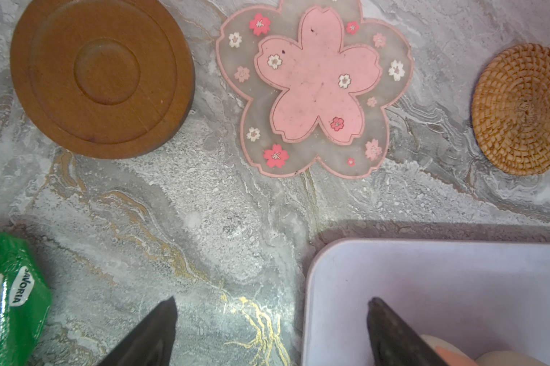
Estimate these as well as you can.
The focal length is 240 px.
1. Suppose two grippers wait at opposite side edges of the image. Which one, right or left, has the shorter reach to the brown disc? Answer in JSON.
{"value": "left"}
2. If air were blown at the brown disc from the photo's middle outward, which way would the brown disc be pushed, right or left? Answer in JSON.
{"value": "left"}
